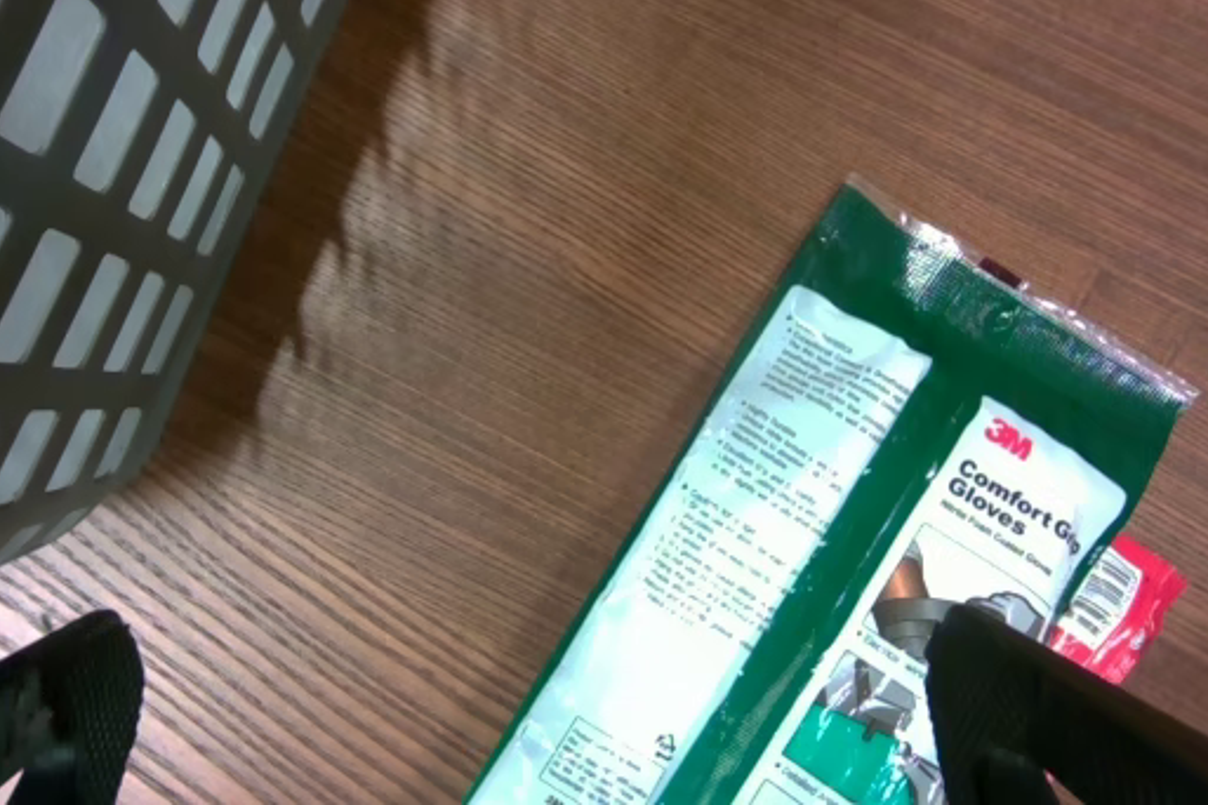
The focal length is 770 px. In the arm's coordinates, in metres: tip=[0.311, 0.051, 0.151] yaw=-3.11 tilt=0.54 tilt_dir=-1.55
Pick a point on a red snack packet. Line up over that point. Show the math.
Red snack packet: pixel (1110, 627)
Spot straight below the gripper: (535, 526)
Error right in the image ≈ 0.189 m
Error up in the image ≈ -0.031 m
Image right, in the arm's axes = (cos(yaw), sin(yaw)) = (cos(-3.11), sin(-3.11)) = (-1.000, -0.032)
Image up, in the arm's axes = (-sin(yaw), cos(yaw)) = (0.032, -1.000)
Move = error right × image right + error up × image up = 0.189 × (-1.000, -0.032) + (-0.031) × (0.032, -1.000) = (-0.190, 0.025) m
New position = tip + move = (0.311, 0.051) + (-0.190, 0.025) = (0.121, 0.076) m
Length of the move = √((-0.190)² + 0.025²) = 0.192 m
Lined up already (within 0.02 m)? 0.192 ≥ 0.02, so no
